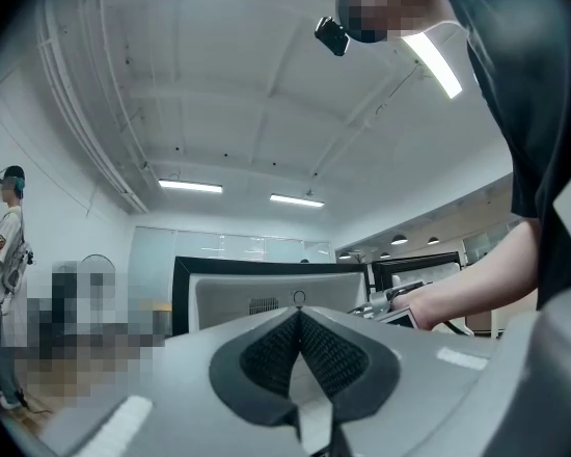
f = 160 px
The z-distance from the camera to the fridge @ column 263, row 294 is 0.45 m.
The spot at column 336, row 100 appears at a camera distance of 2.19 m.
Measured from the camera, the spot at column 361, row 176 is 3.98 m away.
